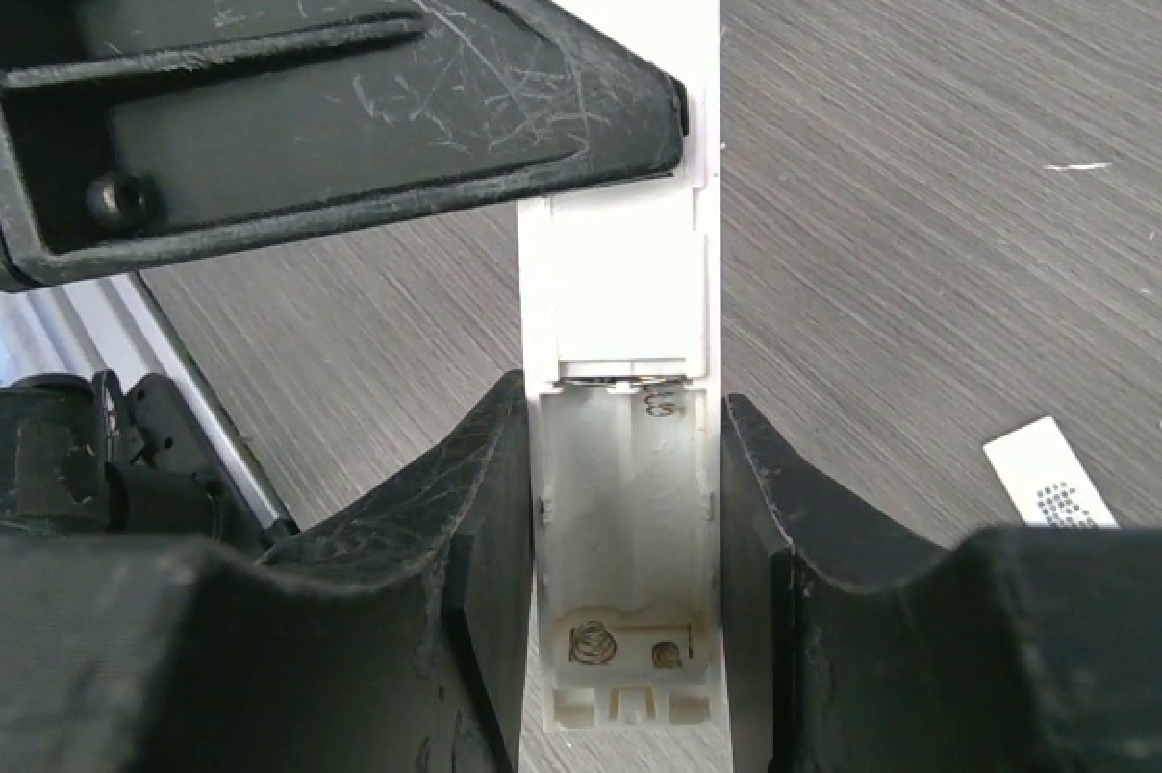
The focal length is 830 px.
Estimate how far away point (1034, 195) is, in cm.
35.9
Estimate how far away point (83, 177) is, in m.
0.103
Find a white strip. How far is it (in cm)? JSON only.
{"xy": [1047, 483], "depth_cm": 31.7}
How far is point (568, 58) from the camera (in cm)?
10.5
